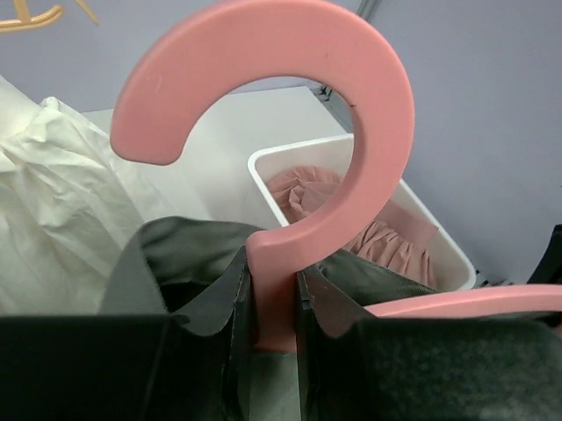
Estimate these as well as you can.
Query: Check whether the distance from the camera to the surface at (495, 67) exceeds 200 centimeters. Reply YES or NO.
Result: NO
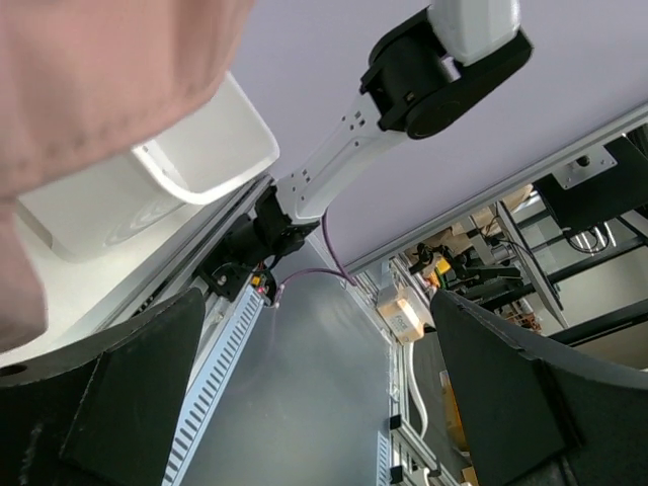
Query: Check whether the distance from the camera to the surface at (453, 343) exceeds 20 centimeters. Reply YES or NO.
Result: NO
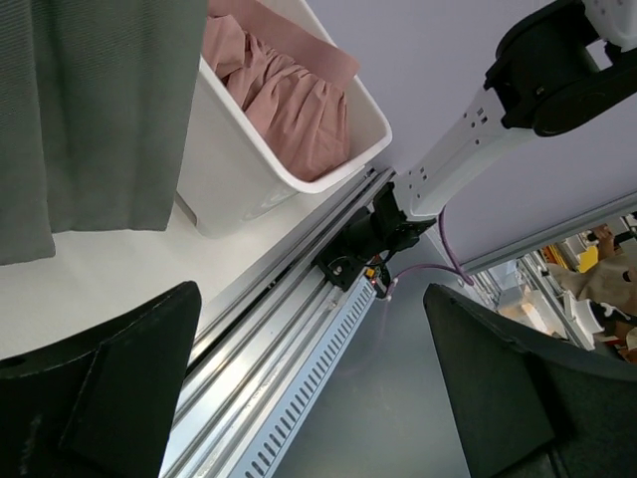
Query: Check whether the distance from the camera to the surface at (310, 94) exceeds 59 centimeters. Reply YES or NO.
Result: NO
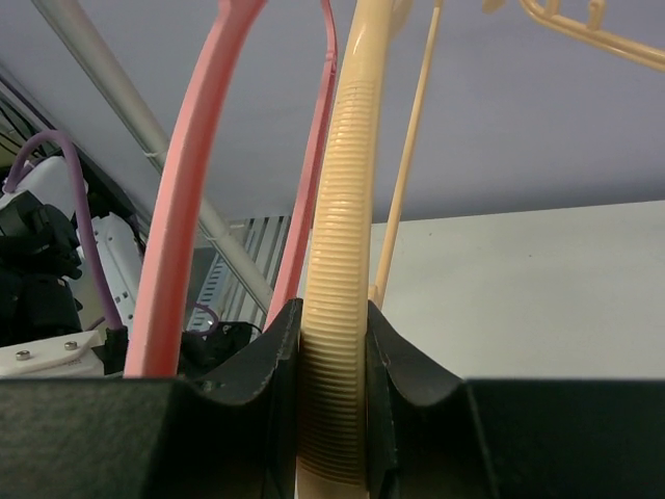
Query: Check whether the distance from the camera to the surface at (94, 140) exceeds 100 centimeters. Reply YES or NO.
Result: NO
